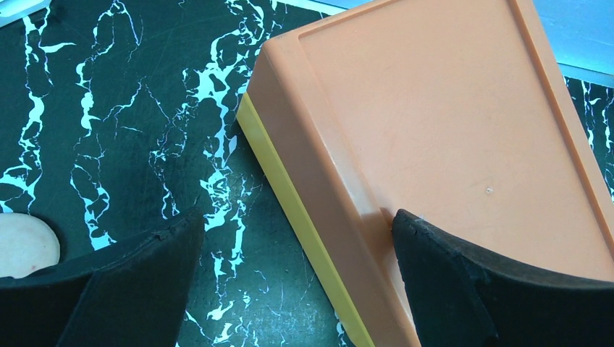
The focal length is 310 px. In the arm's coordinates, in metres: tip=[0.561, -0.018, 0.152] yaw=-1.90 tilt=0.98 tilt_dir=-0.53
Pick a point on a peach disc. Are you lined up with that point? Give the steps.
Peach disc: pixel (25, 246)
Where the gripper would land if lowered straight down: (255, 207)
Offset right in the picture ≈ -0.162 m
Offset up in the picture ≈ -0.027 m
Picture right, in the arm's axes = (cos(yaw), sin(yaw)) = (cos(-1.90), sin(-1.90)) = (-0.323, -0.946)
Picture up, in the arm's axes = (-sin(yaw), cos(yaw)) = (0.946, -0.323)
Move = offset right × picture right + offset up × picture up = -0.162 × (-0.323, -0.946) + (-0.027) × (0.946, -0.323) = (0.027, 0.162) m
New position = tip + move = (0.561, -0.018) + (0.027, 0.162) = (0.588, 0.144) m
Distance to move = √(0.027² + 0.162²) = 0.164 m
Lined up (within 0.02 m)? 0.164 ≥ 0.02, so no
